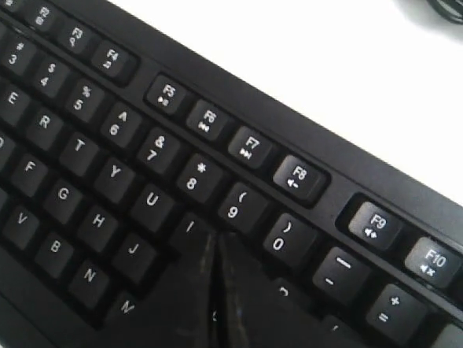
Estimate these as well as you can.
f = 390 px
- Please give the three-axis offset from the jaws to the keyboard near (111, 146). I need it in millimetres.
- 41 millimeters to the left, then 30 millimeters up, then 47 millimeters forward
